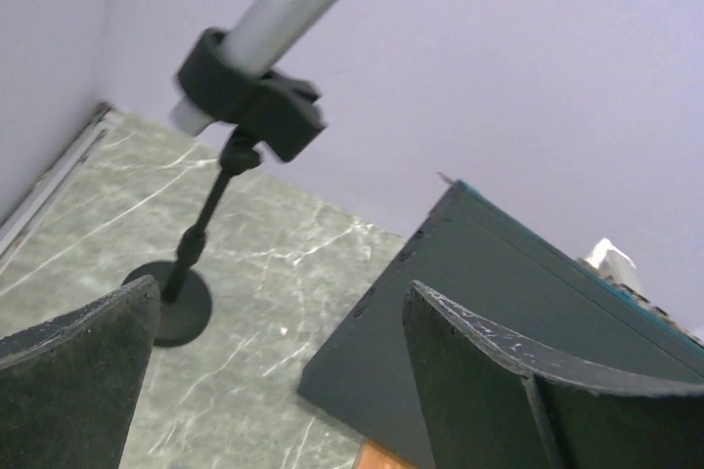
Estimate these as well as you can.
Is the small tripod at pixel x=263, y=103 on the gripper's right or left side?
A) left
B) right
A
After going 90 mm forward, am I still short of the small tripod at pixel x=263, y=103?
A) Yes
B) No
A
